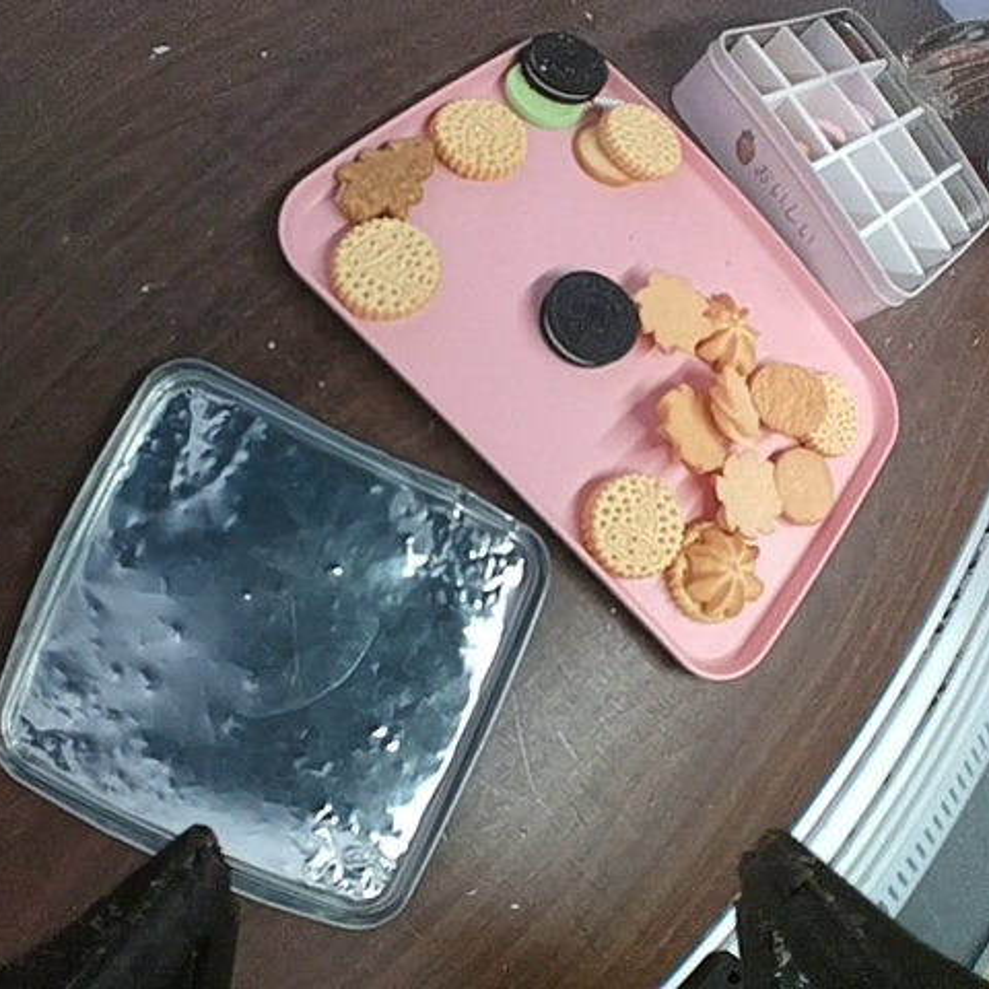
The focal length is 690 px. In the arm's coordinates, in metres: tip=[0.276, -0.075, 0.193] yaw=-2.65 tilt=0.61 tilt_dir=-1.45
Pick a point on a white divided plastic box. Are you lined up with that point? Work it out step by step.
White divided plastic box: at (802, 108)
Where the gripper would land, going straight down: (373, 708)
Error right in the picture ≈ 0.219 m
Error up in the picture ≈ 0.316 m
Picture right, in the arm's axes = (cos(yaw), sin(yaw)) = (cos(-2.65), sin(-2.65)) = (-0.882, -0.472)
Picture up, in the arm's axes = (-sin(yaw), cos(yaw)) = (0.472, -0.882)
Move = error right × picture right + error up × picture up = 0.219 × (-0.882, -0.472) + 0.316 × (0.472, -0.882) = (-0.044, -0.382) m
New position = tip + move = (0.276, -0.075) + (-0.044, -0.382) = (0.232, -0.457) m
Length of the move = √((-0.044)² + (-0.382)²) = 0.385 m
Lined up (within 0.02 m)? 0.385 ≥ 0.02, so no
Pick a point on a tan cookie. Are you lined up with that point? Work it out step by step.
Tan cookie: at (386, 262)
Where the gripper would land, going straight down: (373, 708)
Error right in the picture ≈ -0.002 m
Error up in the picture ≈ 0.185 m
Picture right, in the arm's axes = (cos(yaw), sin(yaw)) = (cos(-2.65), sin(-2.65)) = (-0.882, -0.472)
Picture up, in the arm's axes = (-sin(yaw), cos(yaw)) = (0.472, -0.882)
Move = error right × picture right + error up × picture up = -0.002 × (-0.882, -0.472) + 0.185 × (0.472, -0.882) = (0.089, -0.162) m
New position = tip + move = (0.276, -0.075) + (0.089, -0.162) = (0.365, -0.237) m
Length of the move = √(0.089² + (-0.162)²) = 0.185 m
Lined up (within 0.02 m)? 0.185 ≥ 0.02, so no
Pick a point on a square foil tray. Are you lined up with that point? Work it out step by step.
Square foil tray: at (270, 639)
Where the gripper would land, going straight down: (373, 708)
Error right in the picture ≈ -0.041 m
Error up in the picture ≈ 0.027 m
Picture right, in the arm's axes = (cos(yaw), sin(yaw)) = (cos(-2.65), sin(-2.65)) = (-0.882, -0.472)
Picture up, in the arm's axes = (-sin(yaw), cos(yaw)) = (0.472, -0.882)
Move = error right × picture right + error up × picture up = -0.041 × (-0.882, -0.472) + 0.027 × (0.472, -0.882) = (0.049, -0.004) m
New position = tip + move = (0.276, -0.075) + (0.049, -0.004) = (0.325, -0.079) m
Length of the move = √(0.049² + (-0.004)²) = 0.049 m
Lined up (within 0.02 m)? 0.049 ≥ 0.02, so no
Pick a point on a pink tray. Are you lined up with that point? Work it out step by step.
Pink tray: at (559, 427)
Where the gripper would land, going straight down: (373, 708)
Error right in the picture ≈ 0.079 m
Error up in the picture ≈ 0.121 m
Picture right, in the arm's axes = (cos(yaw), sin(yaw)) = (cos(-2.65), sin(-2.65)) = (-0.882, -0.472)
Picture up, in the arm's axes = (-sin(yaw), cos(yaw)) = (0.472, -0.882)
Move = error right × picture right + error up × picture up = 0.079 × (-0.882, -0.472) + 0.121 × (0.472, -0.882) = (-0.013, -0.144) m
New position = tip + move = (0.276, -0.075) + (-0.013, -0.144) = (0.263, -0.219) m
Length of the move = √((-0.013)² + (-0.144)²) = 0.145 m
Lined up (within 0.02 m)? 0.145 ≥ 0.02, so no
